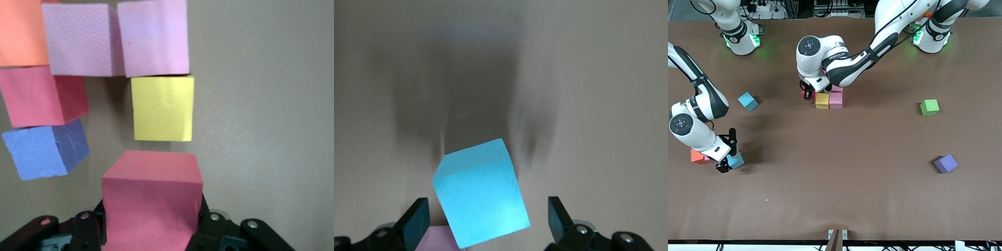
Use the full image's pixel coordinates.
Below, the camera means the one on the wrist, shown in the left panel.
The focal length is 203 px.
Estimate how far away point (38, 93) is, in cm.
19.6
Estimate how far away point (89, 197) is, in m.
0.303
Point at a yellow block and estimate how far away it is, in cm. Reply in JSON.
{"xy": [162, 108], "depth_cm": 19.3}
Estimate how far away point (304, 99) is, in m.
0.237
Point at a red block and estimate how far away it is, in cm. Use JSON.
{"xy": [152, 196], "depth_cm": 11.7}
